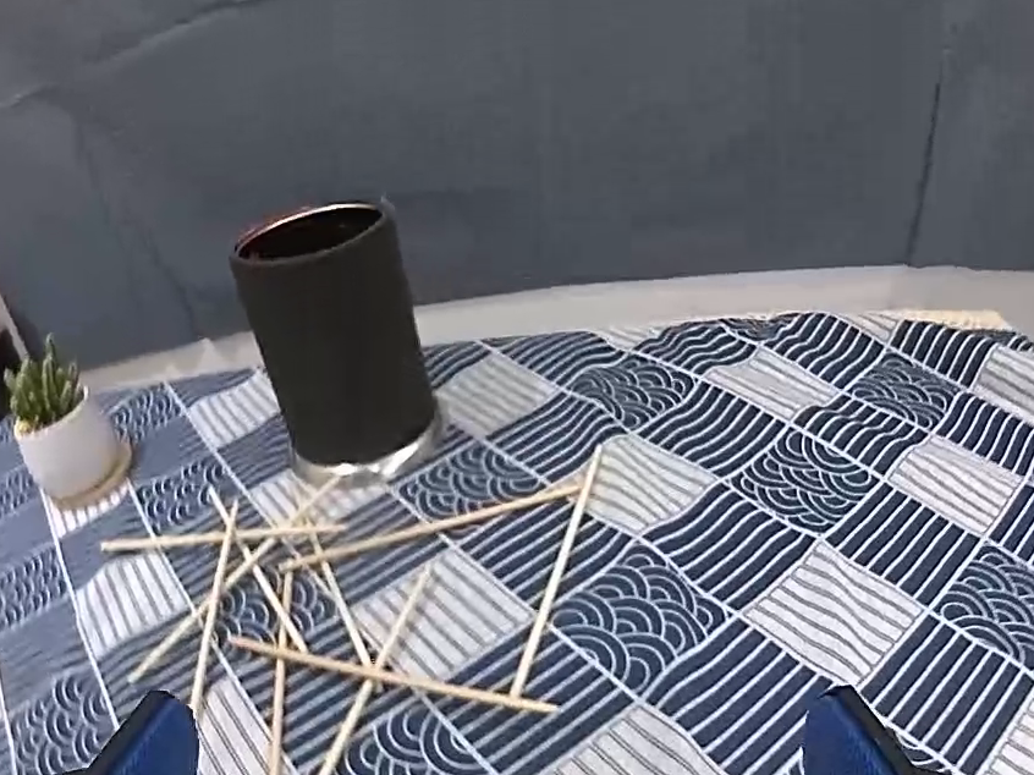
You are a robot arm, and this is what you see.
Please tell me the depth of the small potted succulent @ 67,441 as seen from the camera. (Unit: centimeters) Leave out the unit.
50.2

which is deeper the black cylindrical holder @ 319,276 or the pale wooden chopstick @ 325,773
black cylindrical holder

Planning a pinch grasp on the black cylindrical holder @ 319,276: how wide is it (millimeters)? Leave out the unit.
97

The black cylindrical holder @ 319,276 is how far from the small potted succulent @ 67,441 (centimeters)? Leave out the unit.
25.2

